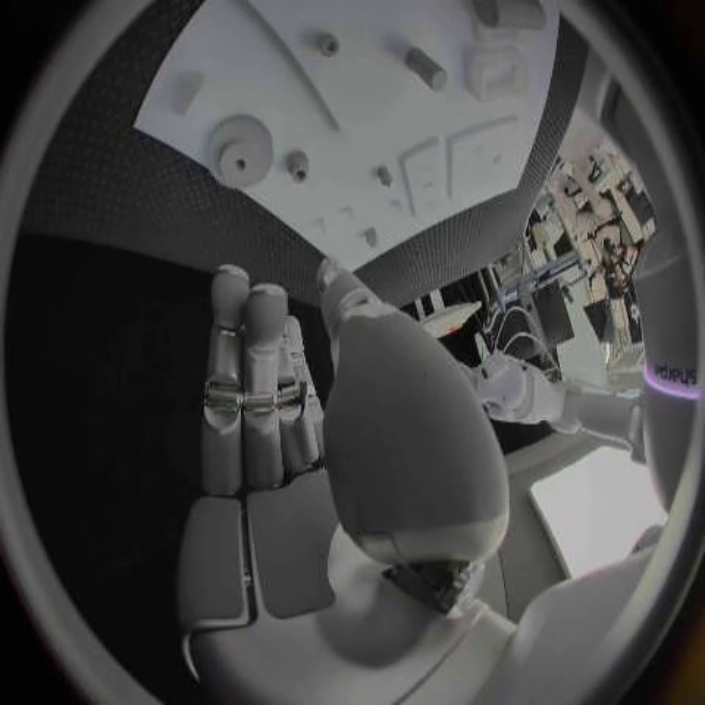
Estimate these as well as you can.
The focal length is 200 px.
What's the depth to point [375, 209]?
Approximately 25.9 centimetres.
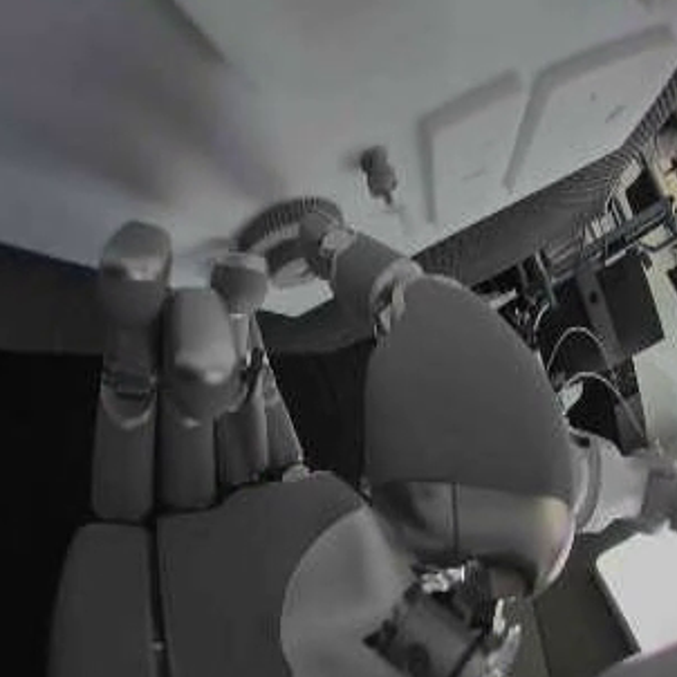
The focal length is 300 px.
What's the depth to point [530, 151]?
Approximately 15.8 centimetres.
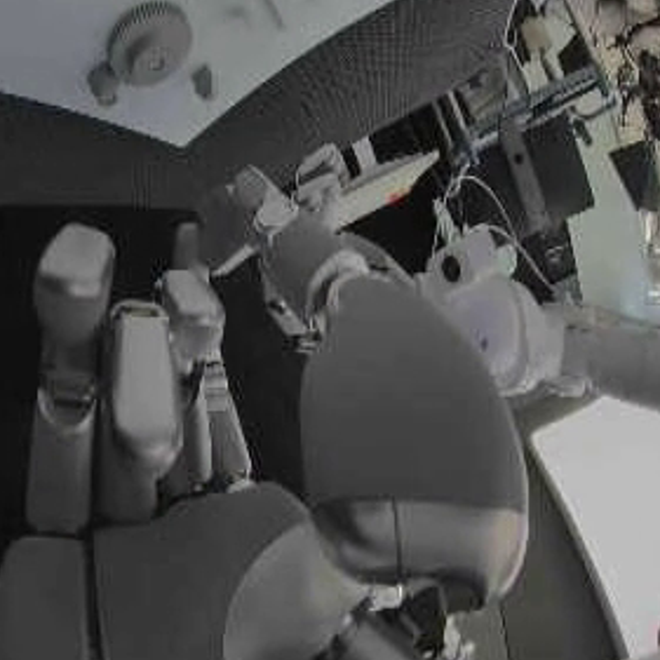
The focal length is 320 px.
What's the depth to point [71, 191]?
Approximately 25.6 centimetres.
